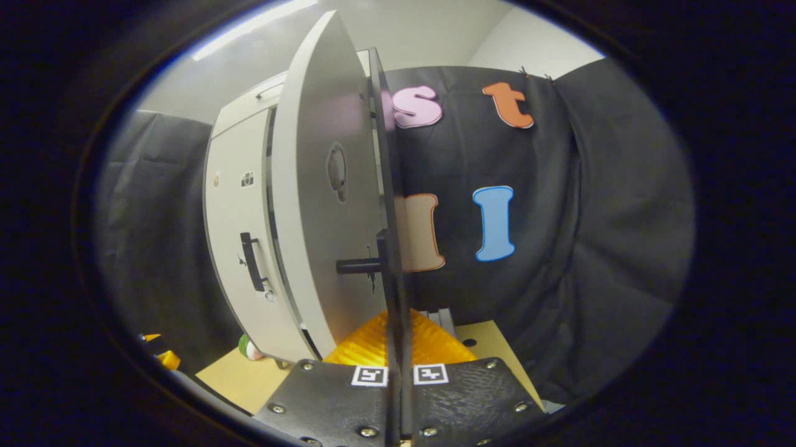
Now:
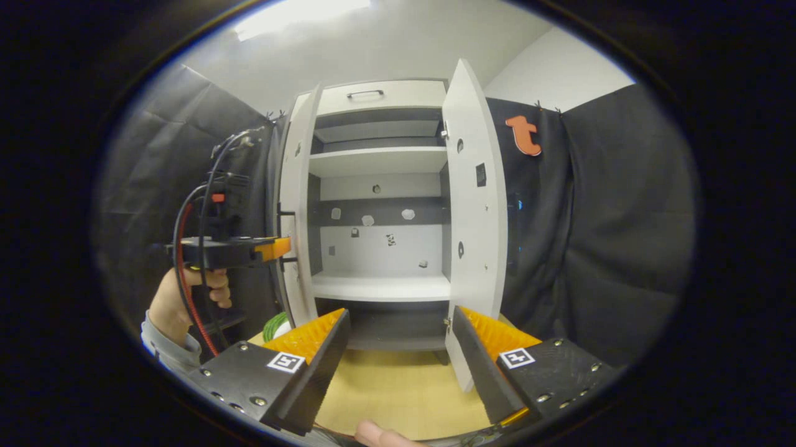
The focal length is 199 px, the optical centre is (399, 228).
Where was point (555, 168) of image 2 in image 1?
[553, 143]
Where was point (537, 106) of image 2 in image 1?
[522, 72]
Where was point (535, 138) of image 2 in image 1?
[524, 107]
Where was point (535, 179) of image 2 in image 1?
[530, 157]
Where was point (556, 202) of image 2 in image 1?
[559, 185]
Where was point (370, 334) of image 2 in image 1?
hidden
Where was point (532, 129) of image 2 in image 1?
[519, 97]
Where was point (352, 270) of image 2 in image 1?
hidden
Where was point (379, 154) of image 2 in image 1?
hidden
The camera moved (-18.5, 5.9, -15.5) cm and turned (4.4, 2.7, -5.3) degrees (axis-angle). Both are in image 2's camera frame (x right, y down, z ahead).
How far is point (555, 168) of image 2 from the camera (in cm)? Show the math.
In image 1: (553, 143)
Lens distortion: too large to triangulate
Estimated depth ≈ 75.1 cm
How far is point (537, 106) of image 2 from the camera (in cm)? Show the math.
In image 1: (522, 72)
Lens distortion: too large to triangulate
Estimated depth ≈ 77.0 cm
